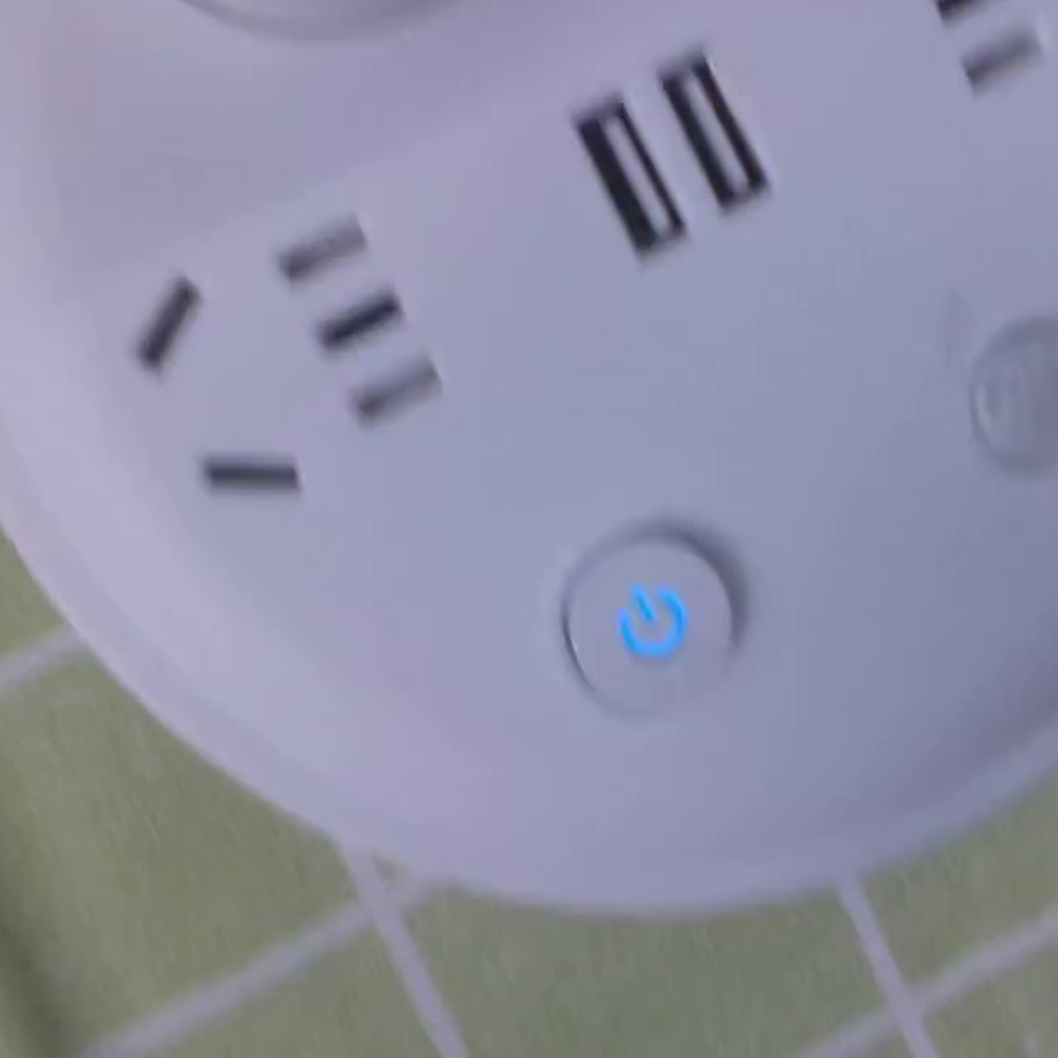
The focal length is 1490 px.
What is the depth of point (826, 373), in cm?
13.7
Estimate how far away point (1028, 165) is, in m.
0.139
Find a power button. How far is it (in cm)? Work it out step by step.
Location: (647, 607)
Edges: (629, 537), (671, 706)
Size in pixels = sqrt((671 - 629)**2 + (706 - 537)**2) = 174 px
Physical size ~ 1.6 cm
Distance from the camera = focal length * physical size / size in pixels = 1490 * 1.6 / 174 = 13.7 cm
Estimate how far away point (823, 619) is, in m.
0.140
